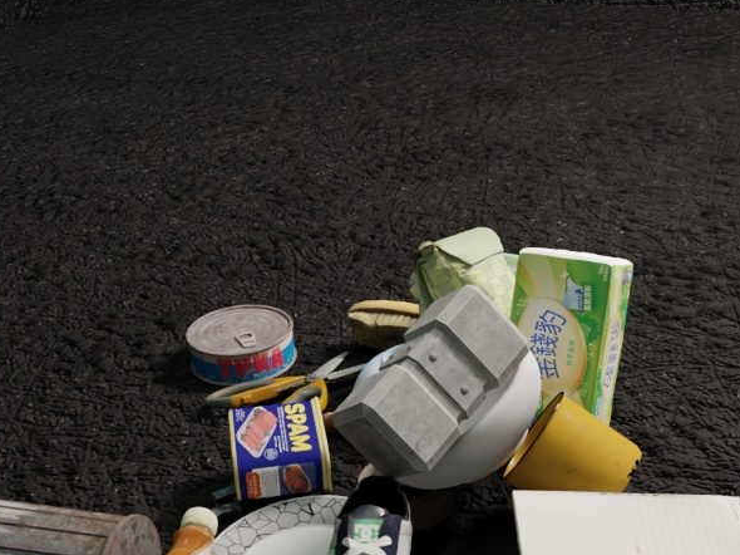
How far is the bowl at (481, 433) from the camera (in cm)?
109.7
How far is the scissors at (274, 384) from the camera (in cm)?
132.4
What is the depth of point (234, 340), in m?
1.38
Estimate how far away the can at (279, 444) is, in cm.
115.4
